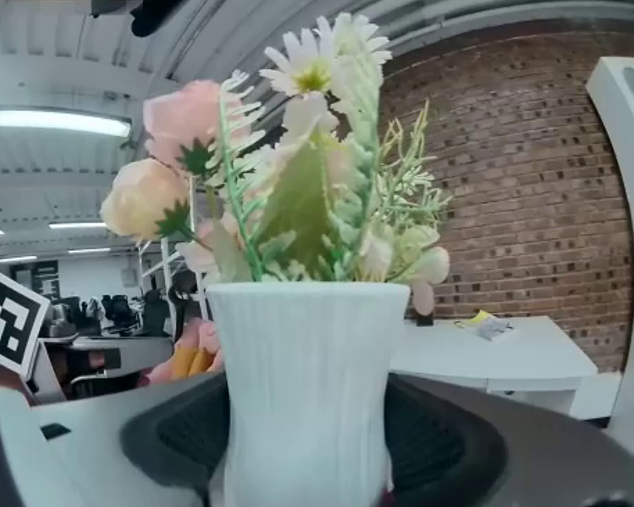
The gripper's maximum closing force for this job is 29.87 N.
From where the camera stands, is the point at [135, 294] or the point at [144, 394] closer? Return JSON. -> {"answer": "point at [144, 394]"}
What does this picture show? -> A ribbed white vase holding pink, peach and white flowers with green foliage stands close to the camera, with desks and a brick wall behind it.
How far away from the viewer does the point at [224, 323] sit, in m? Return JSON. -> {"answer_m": 0.059}
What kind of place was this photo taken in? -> It looks like an indoor office or workspace with desks and ceiling lights.
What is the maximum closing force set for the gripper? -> The maximum closing force is 29.87 N.
